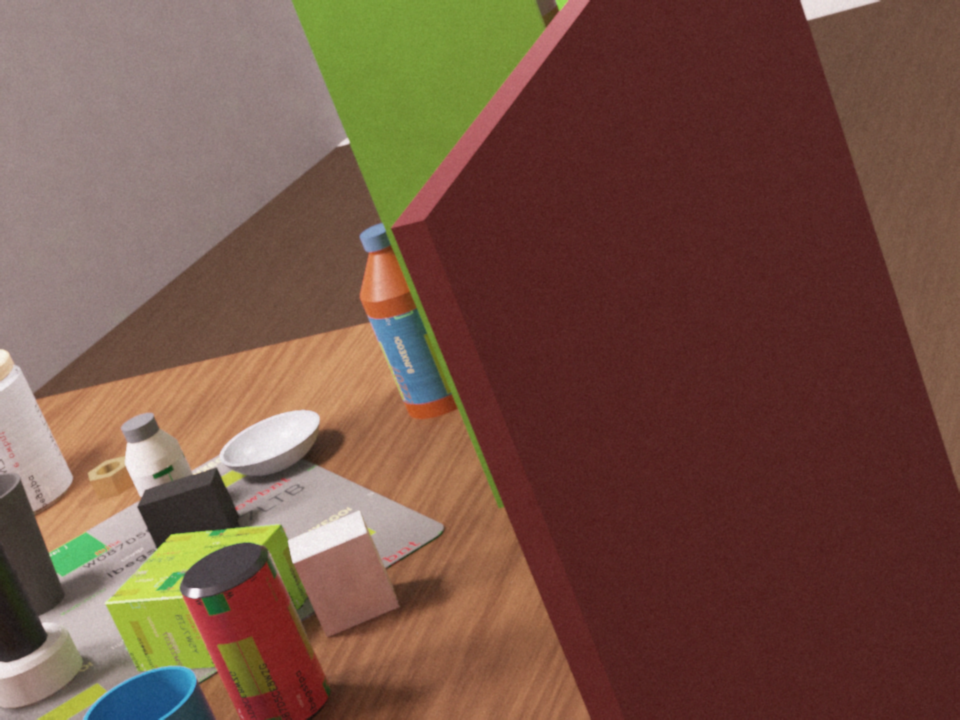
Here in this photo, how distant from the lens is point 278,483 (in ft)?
6.416

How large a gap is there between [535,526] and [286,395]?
935 mm

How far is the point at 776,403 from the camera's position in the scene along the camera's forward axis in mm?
1680

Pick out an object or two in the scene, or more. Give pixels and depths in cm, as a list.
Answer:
- nut [111,478]: 206.9 cm

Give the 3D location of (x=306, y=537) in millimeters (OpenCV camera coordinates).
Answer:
(-129, 131, 1666)

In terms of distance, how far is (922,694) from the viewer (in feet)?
6.214

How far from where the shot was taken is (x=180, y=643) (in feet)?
5.509

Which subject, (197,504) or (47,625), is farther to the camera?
(197,504)

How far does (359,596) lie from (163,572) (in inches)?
6.35

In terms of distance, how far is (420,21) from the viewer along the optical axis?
5.234 ft

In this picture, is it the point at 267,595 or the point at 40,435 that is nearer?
the point at 267,595

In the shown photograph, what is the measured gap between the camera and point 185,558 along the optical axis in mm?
1715

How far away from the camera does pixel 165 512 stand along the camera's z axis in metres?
1.887

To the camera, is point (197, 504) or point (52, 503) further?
point (52, 503)

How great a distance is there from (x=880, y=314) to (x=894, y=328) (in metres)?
0.044

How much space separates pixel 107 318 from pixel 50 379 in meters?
0.269

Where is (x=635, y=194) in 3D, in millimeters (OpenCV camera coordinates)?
(103, -109, 1485)

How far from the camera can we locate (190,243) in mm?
6134
